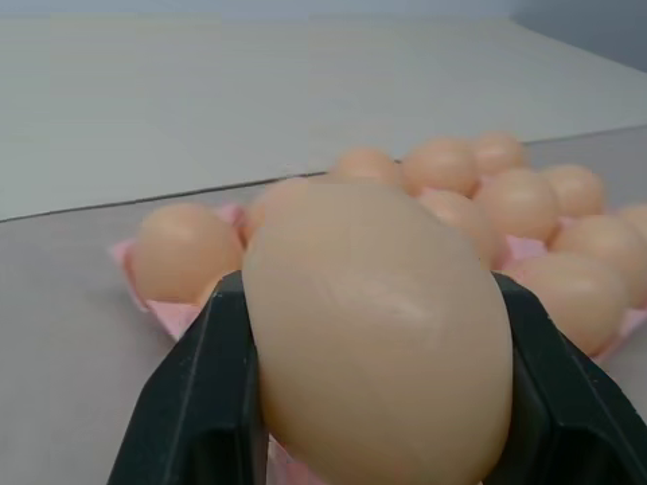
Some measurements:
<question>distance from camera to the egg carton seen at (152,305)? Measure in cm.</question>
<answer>About 16.2 centimeters.</answer>
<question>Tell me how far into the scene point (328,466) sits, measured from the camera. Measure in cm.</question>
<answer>About 6.7 centimeters.</answer>
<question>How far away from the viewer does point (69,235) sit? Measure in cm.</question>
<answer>About 22.7 centimeters.</answer>
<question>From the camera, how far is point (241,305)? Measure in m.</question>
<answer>About 0.075 meters.</answer>
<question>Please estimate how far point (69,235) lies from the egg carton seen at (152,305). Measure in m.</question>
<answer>About 0.090 meters.</answer>
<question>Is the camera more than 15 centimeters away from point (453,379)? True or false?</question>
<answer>False.</answer>
